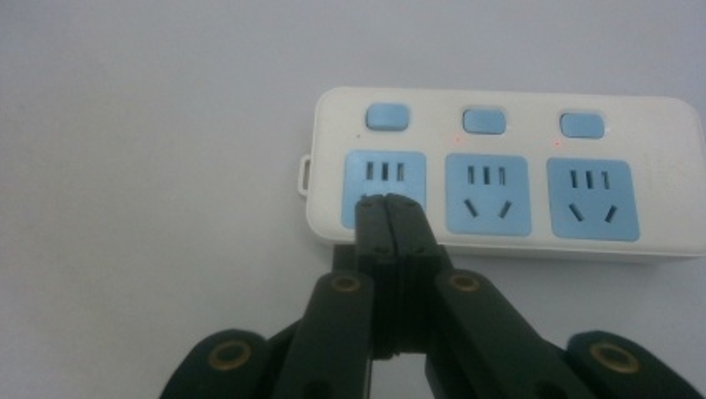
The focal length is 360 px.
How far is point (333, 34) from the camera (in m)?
0.206
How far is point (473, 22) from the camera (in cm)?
20.5
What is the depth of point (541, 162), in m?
0.151
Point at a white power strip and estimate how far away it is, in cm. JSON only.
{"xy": [545, 175], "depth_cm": 14.9}
